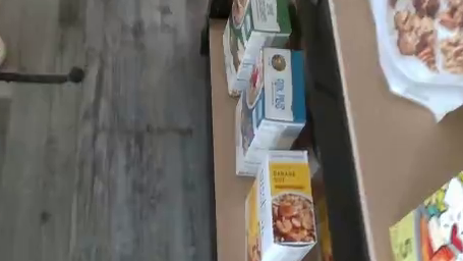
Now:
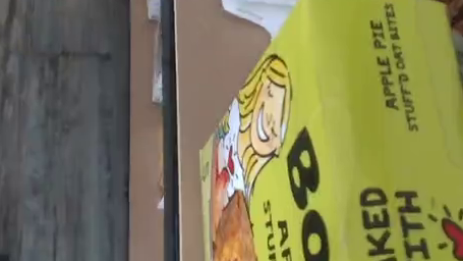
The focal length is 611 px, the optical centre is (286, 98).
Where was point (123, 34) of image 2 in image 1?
[202, 109]
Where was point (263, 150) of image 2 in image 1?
out of view
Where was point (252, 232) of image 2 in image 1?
out of view
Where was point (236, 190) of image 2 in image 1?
out of view
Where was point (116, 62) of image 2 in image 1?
[197, 137]
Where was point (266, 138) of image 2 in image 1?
out of view
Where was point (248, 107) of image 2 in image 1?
out of view
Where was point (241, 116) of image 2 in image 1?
out of view
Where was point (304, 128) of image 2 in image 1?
out of view
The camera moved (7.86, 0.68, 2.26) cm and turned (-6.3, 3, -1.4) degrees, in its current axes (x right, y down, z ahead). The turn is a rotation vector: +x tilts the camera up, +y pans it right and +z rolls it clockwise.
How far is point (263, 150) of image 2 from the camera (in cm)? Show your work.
In image 1: out of view, so can't triangulate
Estimated depth ≈ 21.0 cm
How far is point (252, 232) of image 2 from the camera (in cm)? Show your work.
In image 1: out of view, so can't triangulate
Estimated depth ≈ 21.7 cm
